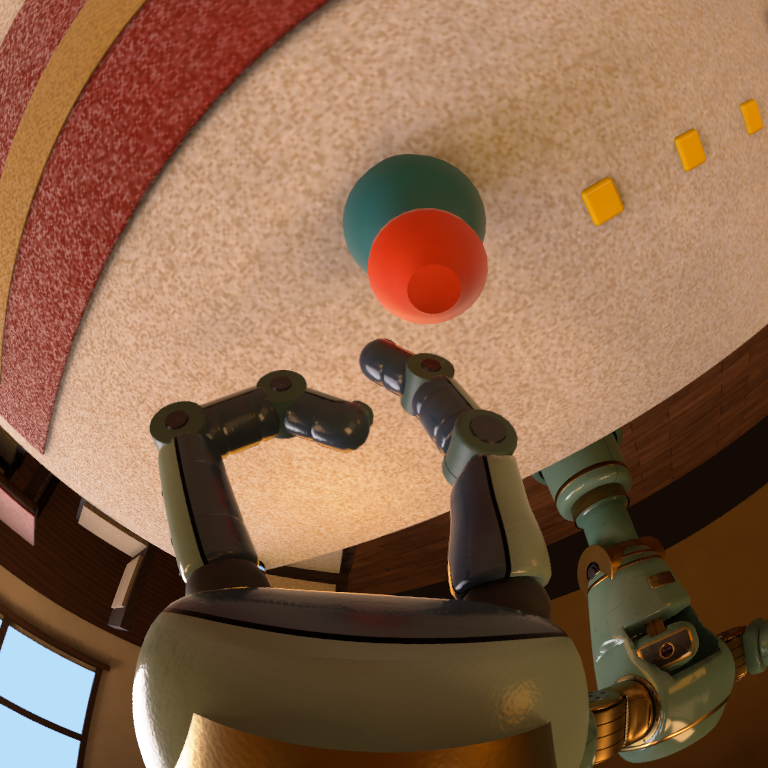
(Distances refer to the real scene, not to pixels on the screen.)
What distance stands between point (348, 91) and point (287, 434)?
27.0 cm

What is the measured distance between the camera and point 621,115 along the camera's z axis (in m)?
0.191

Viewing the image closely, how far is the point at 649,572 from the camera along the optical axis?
14.79 inches

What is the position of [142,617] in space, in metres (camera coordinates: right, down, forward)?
(-2.054, 1.986, 2.018)

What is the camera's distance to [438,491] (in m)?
0.495

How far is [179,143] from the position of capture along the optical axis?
0.698 ft

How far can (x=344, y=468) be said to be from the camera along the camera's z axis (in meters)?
0.466

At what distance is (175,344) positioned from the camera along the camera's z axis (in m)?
0.348

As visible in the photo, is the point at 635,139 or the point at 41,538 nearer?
the point at 635,139

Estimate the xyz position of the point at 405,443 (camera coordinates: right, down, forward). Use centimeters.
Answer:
(2.7, 7.4, 43.2)

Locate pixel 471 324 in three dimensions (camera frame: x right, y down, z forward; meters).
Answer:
(0.085, -0.058, 0.330)

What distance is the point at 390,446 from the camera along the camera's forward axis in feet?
1.431

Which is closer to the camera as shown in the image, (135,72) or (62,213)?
(135,72)

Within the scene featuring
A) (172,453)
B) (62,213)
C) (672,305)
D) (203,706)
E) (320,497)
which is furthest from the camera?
(320,497)

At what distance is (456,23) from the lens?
0.163 metres

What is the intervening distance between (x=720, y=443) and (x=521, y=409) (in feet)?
8.250

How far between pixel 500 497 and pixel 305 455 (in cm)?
42.6

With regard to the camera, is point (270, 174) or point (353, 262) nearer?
point (270, 174)

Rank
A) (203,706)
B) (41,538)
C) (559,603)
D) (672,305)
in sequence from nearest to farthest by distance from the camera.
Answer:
(203,706) < (672,305) < (41,538) < (559,603)

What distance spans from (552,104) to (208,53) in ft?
0.916

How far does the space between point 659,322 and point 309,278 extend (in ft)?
1.265

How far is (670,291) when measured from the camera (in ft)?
0.948

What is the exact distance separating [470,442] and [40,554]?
3366 millimetres
